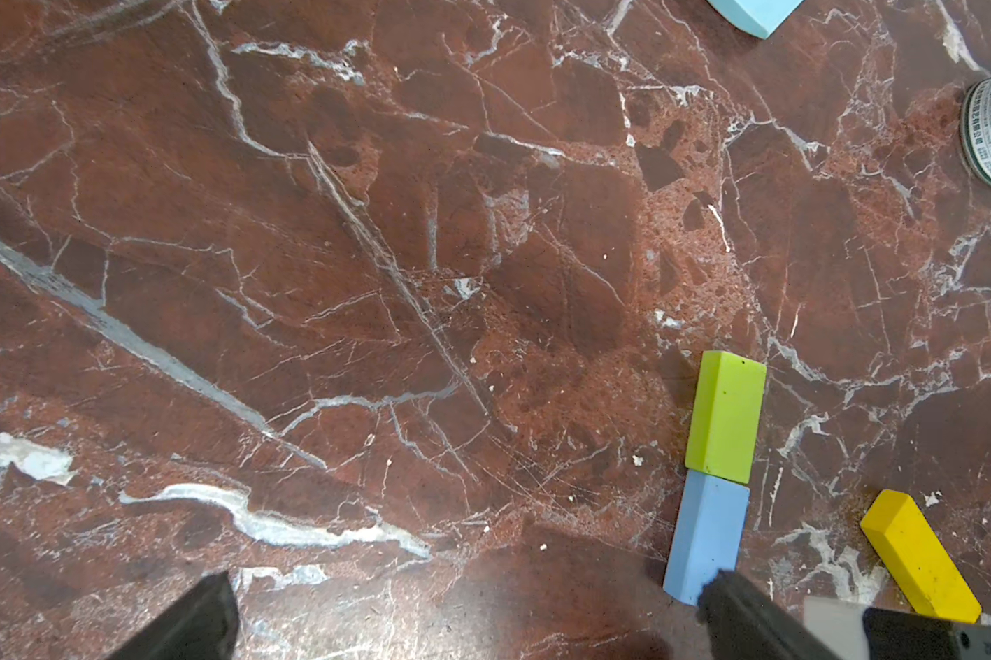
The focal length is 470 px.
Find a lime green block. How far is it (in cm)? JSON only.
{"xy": [732, 378], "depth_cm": 24.5}
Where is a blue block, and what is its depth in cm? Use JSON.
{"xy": [704, 550], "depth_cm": 23.5}
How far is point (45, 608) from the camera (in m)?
0.175
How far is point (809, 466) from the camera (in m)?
0.275
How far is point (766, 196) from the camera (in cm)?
27.7
